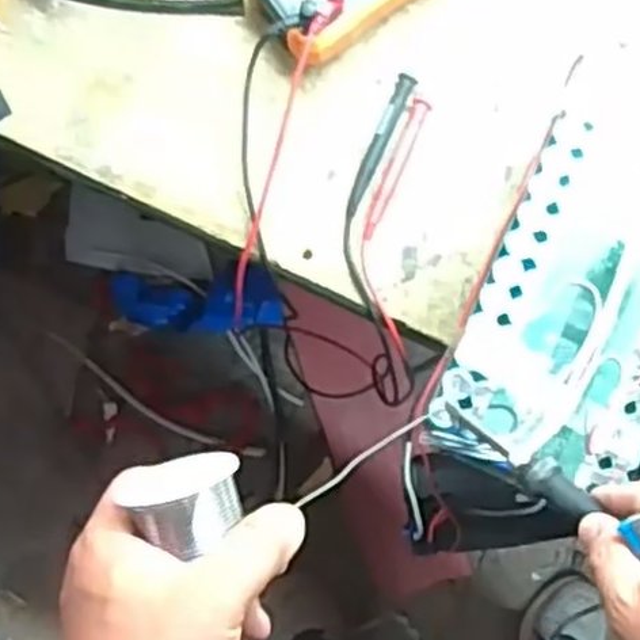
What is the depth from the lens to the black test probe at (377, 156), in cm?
62.6
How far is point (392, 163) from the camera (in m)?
0.62
